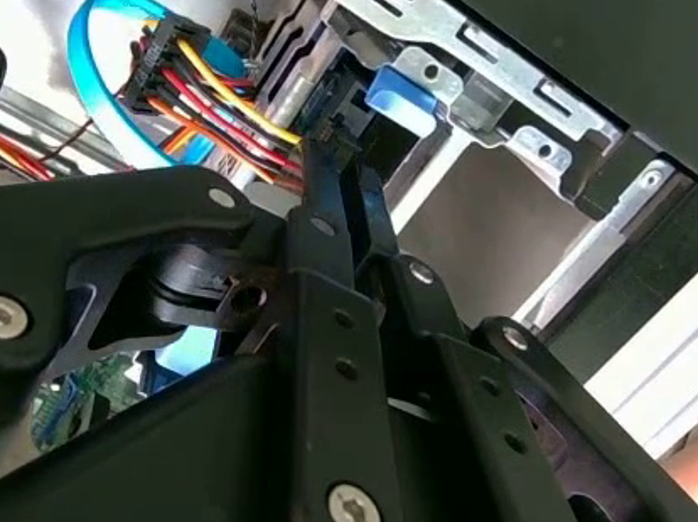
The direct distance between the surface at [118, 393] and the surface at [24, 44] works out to 189 mm.
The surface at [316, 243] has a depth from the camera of 116 mm.
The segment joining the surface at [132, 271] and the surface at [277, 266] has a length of 23 mm.
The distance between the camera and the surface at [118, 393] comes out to 361 mm.
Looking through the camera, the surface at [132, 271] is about 104 mm away.
